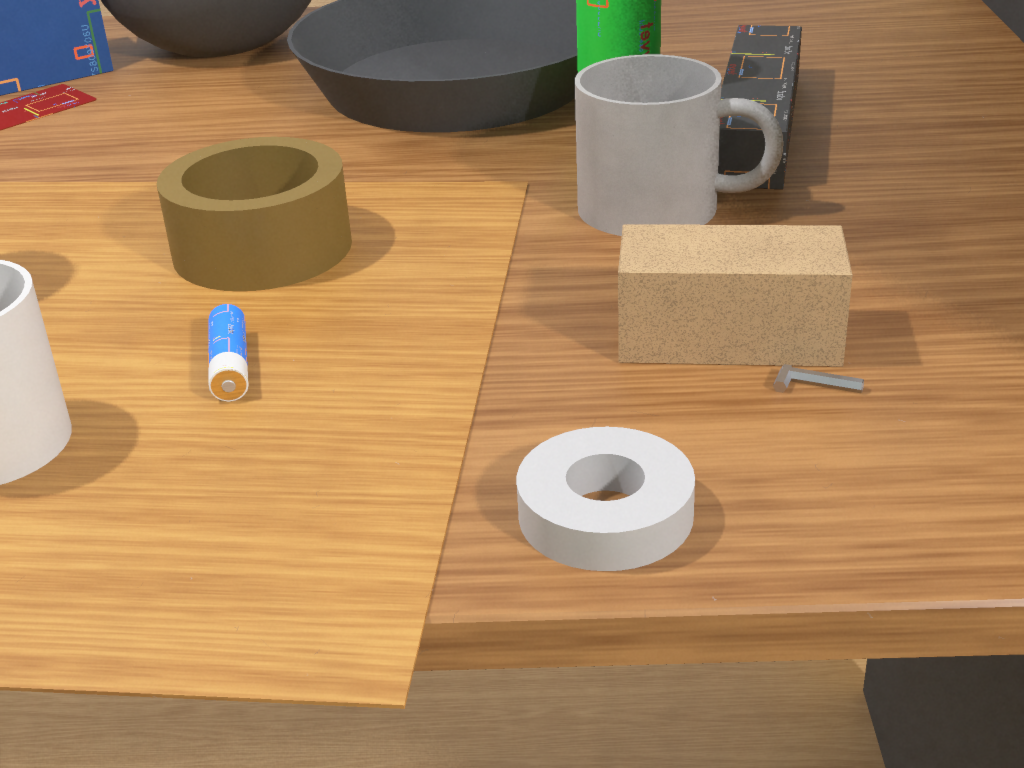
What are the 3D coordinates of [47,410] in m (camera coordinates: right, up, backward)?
(-0.206, -0.012, -0.588)

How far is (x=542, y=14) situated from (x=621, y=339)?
1.606 feet

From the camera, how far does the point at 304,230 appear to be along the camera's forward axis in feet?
2.356

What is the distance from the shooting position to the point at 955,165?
82.4 centimetres

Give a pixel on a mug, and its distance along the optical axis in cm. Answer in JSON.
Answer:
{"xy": [658, 142], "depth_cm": 72.9}

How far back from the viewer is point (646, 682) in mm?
1667

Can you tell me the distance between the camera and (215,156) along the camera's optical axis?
76.7 centimetres

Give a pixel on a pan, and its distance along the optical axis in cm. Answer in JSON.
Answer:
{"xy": [441, 53], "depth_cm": 104.1}

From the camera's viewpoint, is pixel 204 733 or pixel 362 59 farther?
pixel 204 733

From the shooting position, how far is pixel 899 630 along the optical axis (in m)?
0.499

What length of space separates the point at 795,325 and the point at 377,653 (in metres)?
0.262

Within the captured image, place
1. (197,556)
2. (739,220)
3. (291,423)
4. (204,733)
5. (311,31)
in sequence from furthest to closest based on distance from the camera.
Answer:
1. (204,733)
2. (311,31)
3. (739,220)
4. (291,423)
5. (197,556)

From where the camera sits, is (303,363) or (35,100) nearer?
(303,363)

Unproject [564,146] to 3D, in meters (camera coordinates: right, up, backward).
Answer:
(0.035, 0.157, -0.880)

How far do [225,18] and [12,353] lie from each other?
525 mm

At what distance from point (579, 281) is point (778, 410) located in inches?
6.20

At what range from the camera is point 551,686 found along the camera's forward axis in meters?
1.669

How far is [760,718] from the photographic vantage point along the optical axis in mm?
1608

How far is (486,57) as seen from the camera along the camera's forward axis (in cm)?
102.8
